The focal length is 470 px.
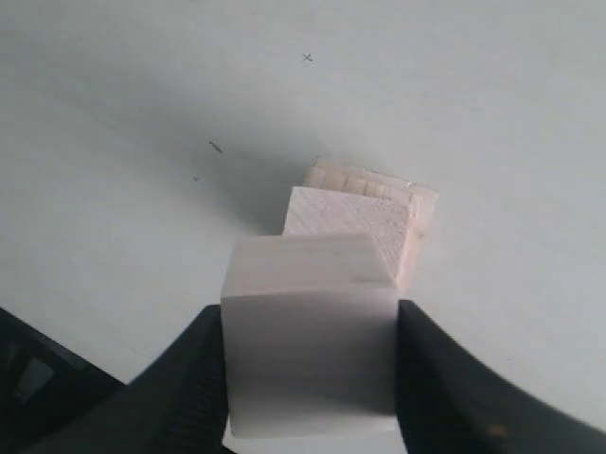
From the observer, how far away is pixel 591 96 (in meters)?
0.34

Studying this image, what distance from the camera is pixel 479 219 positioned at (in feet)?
1.16

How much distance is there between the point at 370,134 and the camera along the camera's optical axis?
369mm

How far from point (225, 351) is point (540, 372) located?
12.35 inches

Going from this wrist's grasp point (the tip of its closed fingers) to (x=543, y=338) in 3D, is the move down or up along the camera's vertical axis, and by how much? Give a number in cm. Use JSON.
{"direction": "down", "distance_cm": 6.1}

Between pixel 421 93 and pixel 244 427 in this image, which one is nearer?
pixel 244 427

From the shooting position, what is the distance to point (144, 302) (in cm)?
40.1

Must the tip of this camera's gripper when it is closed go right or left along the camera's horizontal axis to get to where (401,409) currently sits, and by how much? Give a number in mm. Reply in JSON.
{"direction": "right", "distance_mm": 22}

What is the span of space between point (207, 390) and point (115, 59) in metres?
0.39

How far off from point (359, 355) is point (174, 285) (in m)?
0.31

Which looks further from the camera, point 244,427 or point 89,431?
point 244,427

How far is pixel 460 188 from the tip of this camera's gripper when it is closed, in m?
0.27

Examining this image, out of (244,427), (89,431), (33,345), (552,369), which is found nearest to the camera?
(89,431)

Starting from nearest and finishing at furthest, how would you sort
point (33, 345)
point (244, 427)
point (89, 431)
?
1. point (89, 431)
2. point (244, 427)
3. point (33, 345)

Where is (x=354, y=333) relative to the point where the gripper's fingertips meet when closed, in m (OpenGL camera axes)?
(0.011, 0.005, 0.012)

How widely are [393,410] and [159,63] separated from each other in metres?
0.37

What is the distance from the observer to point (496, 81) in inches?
13.90

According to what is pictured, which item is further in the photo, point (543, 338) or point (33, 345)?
point (33, 345)

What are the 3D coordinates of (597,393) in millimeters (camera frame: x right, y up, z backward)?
(211, -133, -335)

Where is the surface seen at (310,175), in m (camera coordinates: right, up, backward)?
(0.004, 0.017, -0.239)

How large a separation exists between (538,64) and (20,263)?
0.46 metres

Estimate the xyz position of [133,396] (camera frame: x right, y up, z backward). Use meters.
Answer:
(-0.028, -0.031, -0.078)

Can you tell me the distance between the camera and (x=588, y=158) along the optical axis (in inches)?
13.38

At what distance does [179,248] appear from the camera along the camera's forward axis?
0.40 meters

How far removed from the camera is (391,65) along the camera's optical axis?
0.37 m

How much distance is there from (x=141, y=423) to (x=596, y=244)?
356mm

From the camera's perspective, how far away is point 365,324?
107 mm
